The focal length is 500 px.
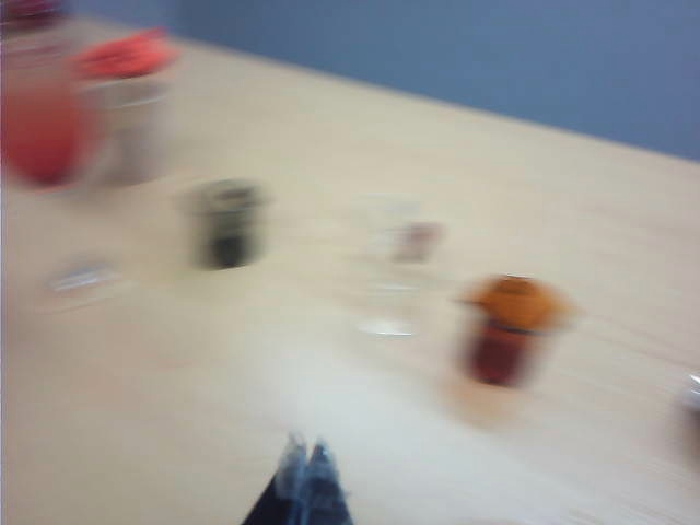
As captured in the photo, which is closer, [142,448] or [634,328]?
[142,448]

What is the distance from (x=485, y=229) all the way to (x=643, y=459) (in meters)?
0.259

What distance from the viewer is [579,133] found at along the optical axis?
0.712m

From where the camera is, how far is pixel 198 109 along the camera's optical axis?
72.5 centimetres

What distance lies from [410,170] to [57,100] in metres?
0.387

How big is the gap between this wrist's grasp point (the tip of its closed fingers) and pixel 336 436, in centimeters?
24.4

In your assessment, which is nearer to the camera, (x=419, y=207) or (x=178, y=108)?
(x=419, y=207)

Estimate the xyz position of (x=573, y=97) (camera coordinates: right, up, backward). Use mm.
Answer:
(306, 230, -705)

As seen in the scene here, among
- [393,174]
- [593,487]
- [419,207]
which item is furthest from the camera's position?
[393,174]

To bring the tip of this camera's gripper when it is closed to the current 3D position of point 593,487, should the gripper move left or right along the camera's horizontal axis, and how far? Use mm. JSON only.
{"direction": "right", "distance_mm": 154}

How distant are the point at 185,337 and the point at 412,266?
20.9cm

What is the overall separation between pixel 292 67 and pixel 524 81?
398mm

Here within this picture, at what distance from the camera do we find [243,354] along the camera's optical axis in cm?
37.7

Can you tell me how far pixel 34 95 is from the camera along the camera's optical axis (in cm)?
31.1

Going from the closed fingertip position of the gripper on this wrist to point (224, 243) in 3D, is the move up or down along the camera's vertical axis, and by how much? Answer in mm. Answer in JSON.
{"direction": "up", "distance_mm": 53}

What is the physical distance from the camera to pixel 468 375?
0.369m

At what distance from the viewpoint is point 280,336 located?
15.47 inches

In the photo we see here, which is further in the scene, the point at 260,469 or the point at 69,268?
the point at 69,268

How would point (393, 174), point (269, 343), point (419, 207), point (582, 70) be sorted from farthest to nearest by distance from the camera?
1. point (582, 70)
2. point (393, 174)
3. point (419, 207)
4. point (269, 343)

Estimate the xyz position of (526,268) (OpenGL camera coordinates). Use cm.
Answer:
(16.0, -0.7, -46.8)

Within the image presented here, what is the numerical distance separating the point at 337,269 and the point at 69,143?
23.1 centimetres

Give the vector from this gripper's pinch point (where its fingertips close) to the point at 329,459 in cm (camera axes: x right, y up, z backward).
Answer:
(-0.8, -8.8, -21.9)

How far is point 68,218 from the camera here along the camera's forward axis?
50.6 centimetres

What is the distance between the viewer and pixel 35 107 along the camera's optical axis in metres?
0.315

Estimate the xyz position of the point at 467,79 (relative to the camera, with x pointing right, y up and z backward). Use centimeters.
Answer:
(17.1, 27.9, -76.7)

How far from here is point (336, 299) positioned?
0.428 metres

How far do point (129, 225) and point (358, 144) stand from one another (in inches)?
11.91
